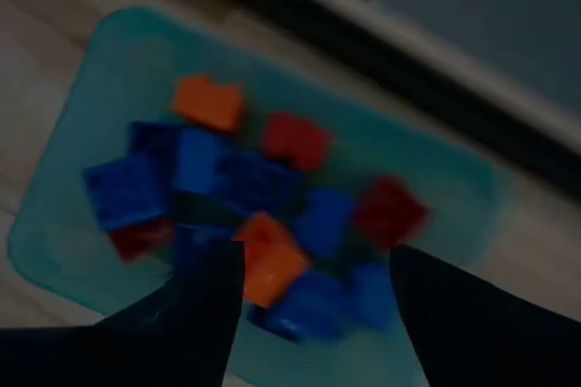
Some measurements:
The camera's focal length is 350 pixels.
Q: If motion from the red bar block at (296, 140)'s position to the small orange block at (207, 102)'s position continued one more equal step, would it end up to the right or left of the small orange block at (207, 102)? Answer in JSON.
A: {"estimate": "left"}
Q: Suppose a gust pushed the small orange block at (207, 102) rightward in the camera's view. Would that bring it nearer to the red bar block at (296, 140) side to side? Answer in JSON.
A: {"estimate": "yes"}
